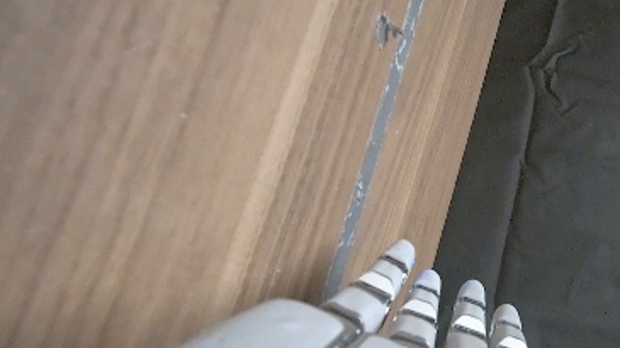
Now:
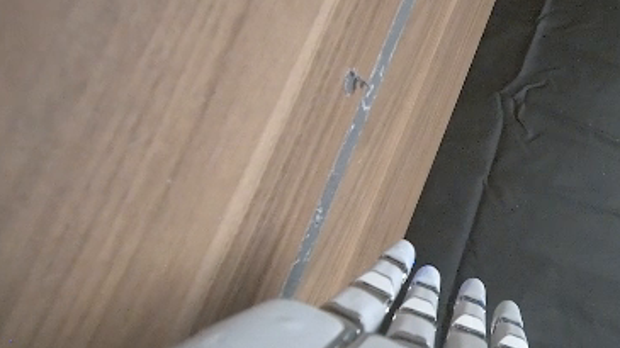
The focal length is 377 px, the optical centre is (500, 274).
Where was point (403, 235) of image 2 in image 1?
[442, 226]
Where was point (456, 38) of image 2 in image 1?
[480, 5]
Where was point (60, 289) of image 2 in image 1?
[51, 248]
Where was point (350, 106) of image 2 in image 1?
[384, 60]
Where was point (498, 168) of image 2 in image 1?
[534, 145]
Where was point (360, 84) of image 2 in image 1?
[393, 33]
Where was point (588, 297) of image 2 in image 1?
out of view
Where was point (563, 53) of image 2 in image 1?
[591, 13]
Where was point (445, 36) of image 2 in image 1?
out of view
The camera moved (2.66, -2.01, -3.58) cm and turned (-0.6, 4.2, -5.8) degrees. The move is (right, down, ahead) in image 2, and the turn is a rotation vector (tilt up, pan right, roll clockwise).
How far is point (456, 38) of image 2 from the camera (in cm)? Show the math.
In image 1: (480, 5)
Lens distortion: small, but non-square pixels can throw off triangulation
Depth: about 42.3 cm
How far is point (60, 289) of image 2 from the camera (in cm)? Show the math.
In image 1: (51, 248)
Lens distortion: small
With the camera's turn undone = (51, 248) rotated by (0.6, -4.2, 5.8) degrees = (-17, 190)
Parallax in y = 190 - 289 = -99 px
Pixels from centre = 190 - 274 = -84 px
Depth = (focal length * move down - pixels from centre * move ahead) / parallax = (377 * (-2.01) - (-84) * (-3.58)) / (-99) = (-757.77 - 300.72) / (-99) = -1058.49 / (-99) = 10.7 cm
